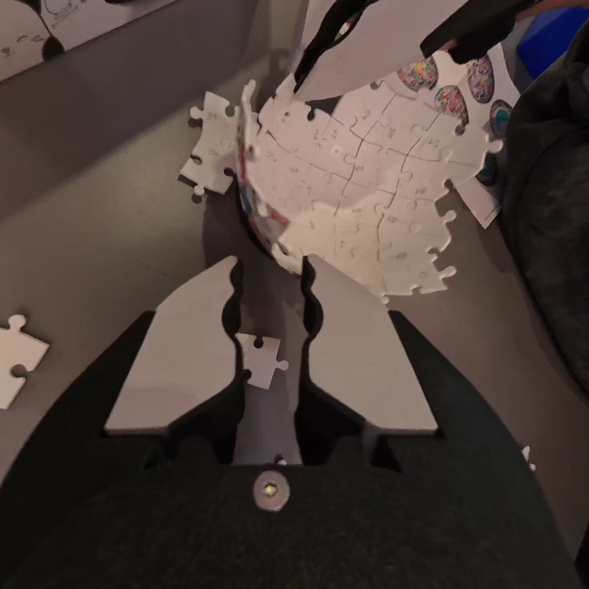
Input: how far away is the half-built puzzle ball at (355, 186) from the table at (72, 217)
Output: 14.9 centimeters
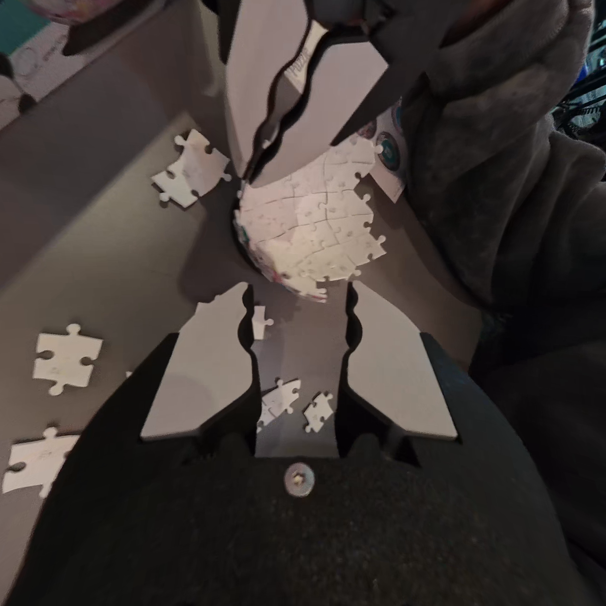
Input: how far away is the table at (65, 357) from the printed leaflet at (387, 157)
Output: 35.0 centimeters
